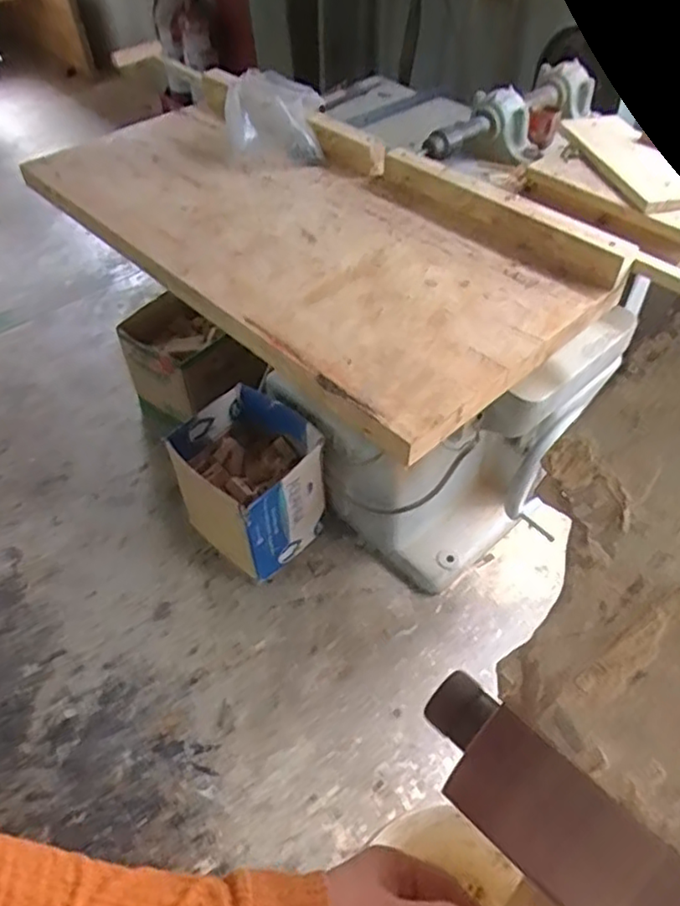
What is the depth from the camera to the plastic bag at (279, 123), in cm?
115.8
